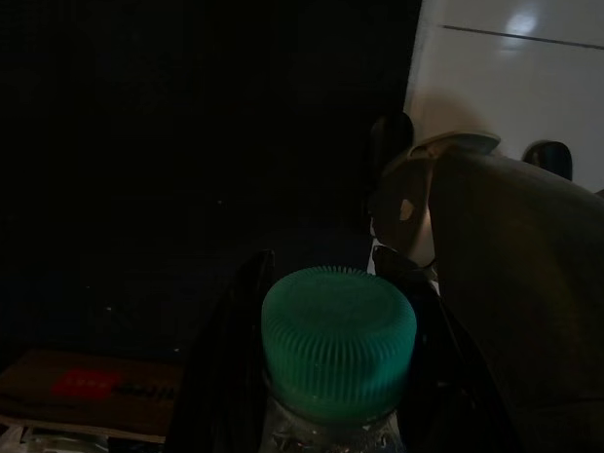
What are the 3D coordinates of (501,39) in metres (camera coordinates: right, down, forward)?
(0.296, -0.278, 0.586)

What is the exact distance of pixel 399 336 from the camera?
0.228 ft

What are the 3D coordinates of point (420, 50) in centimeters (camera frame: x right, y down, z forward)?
(17.7, -26.4, 59.1)

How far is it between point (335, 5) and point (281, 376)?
0.608 metres

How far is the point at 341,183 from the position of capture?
0.630 m

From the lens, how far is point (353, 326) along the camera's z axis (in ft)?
0.228

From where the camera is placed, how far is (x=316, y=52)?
1.911 feet

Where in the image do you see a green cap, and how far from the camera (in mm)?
(338,344), 67 mm

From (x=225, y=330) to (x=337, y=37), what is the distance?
1.936ft

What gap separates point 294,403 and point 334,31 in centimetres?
59.9

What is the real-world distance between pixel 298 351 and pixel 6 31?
717 millimetres

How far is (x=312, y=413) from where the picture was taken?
0.224ft

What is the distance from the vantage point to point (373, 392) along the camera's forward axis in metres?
0.067

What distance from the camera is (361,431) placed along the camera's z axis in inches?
2.76

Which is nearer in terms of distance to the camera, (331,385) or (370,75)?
(331,385)

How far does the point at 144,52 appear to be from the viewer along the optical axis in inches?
22.73

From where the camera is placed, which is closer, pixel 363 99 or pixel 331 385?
pixel 331 385
